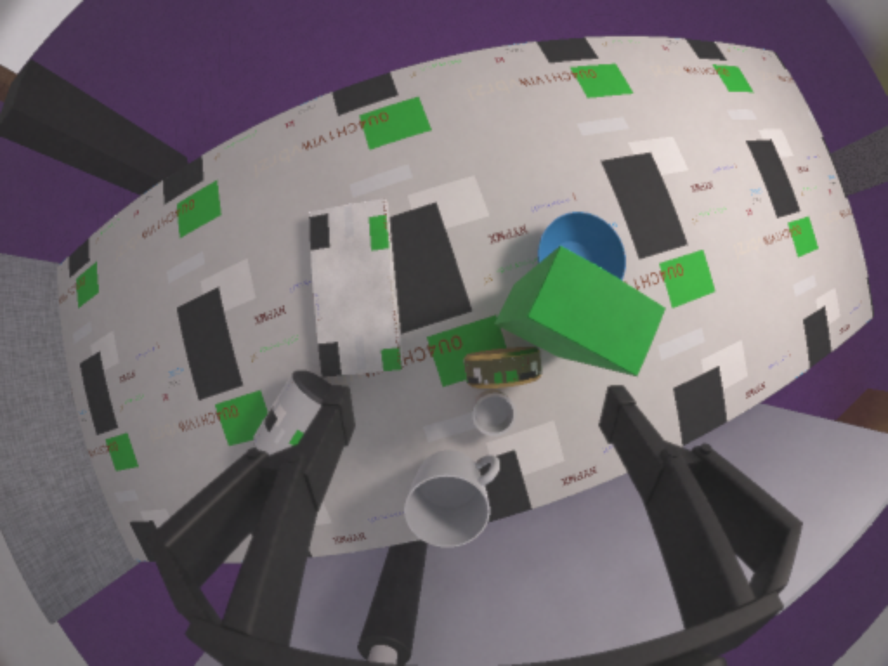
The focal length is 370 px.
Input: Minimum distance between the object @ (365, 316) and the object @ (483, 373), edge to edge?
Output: About 7.5cm
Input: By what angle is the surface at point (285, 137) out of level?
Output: About 0°
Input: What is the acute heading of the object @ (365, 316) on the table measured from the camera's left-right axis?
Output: About 84°
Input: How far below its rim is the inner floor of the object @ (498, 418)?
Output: About 2.9cm
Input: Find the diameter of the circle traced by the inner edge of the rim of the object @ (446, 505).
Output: About 8.6cm
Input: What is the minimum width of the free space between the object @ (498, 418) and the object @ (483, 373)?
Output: About 1.2cm
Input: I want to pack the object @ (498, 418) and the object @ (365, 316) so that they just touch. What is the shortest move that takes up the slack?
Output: About 9.4cm
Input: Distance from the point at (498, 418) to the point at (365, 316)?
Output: About 20.4cm
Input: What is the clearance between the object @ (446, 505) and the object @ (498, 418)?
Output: About 2.3cm
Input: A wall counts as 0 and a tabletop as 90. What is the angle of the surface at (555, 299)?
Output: About 90°
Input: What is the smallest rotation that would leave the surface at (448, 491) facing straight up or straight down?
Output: About 0°
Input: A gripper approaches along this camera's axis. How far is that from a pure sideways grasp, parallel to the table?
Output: About 88°
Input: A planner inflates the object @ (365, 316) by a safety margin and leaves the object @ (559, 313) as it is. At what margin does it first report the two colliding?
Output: About 11.5cm
